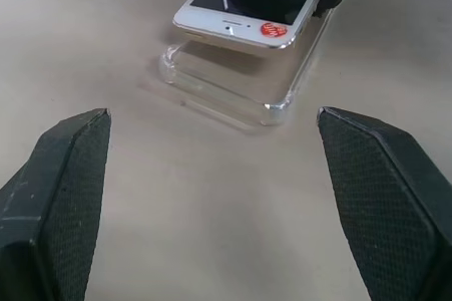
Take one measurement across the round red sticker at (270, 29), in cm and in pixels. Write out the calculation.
Real size ≈ 1.1 cm
Opposite edges: (261, 27), (286, 33)
Apparent size = √((286 − 261)² + (33 − 27)²) = 26 px
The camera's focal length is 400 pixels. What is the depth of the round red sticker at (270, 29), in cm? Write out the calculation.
Depth = focal length × real size / apparent size = 400 × 1.1 / 26 = 16.9 cm
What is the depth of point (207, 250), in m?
0.12
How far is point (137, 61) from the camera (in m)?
0.18
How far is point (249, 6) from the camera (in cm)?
17.7
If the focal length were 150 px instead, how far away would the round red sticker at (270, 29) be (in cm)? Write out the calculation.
Depth = focal length × real size / apparent size = 150 × 1.1 / 26 = 6.3 cm
